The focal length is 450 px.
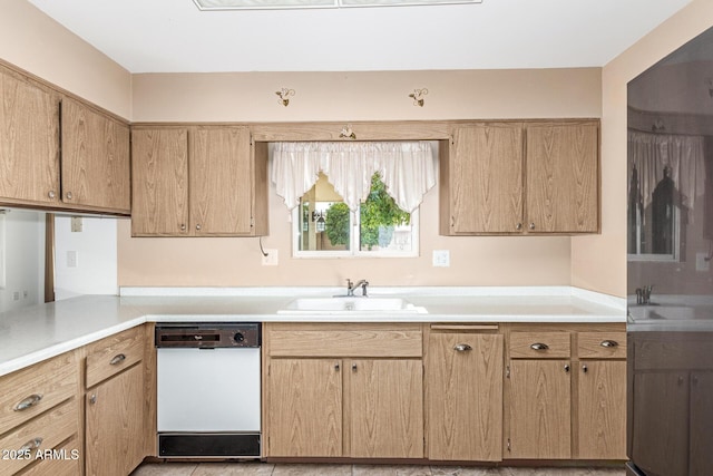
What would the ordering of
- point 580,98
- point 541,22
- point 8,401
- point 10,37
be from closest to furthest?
1. point 8,401
2. point 10,37
3. point 541,22
4. point 580,98

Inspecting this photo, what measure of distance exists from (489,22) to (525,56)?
1.76 ft

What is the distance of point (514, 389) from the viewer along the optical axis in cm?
242

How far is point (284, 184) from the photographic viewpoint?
9.96 feet

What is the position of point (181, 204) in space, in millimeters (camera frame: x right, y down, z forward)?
(-1098, -209, 2795)

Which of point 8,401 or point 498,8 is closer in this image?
point 8,401

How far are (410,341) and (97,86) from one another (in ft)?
7.42

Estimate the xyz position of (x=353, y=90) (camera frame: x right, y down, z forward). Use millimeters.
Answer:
(-18, -938, 2850)

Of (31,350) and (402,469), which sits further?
(402,469)

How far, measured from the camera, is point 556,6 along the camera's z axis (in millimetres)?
2062

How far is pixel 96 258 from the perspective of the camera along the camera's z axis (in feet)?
10.1

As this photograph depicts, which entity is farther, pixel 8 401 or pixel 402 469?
pixel 402 469

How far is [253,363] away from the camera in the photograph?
245cm

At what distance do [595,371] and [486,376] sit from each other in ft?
1.90

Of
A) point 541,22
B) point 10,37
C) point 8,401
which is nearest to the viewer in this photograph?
point 8,401

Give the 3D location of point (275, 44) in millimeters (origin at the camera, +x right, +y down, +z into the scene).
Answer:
(-446, -1070, 2465)

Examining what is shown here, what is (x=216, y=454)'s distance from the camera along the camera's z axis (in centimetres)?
247

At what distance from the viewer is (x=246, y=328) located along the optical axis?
95.5 inches

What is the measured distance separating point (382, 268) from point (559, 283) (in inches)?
47.8

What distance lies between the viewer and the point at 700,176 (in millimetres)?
787

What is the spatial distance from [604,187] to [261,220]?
215 centimetres

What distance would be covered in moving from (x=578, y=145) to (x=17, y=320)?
3.26 m

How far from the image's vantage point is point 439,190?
305 centimetres
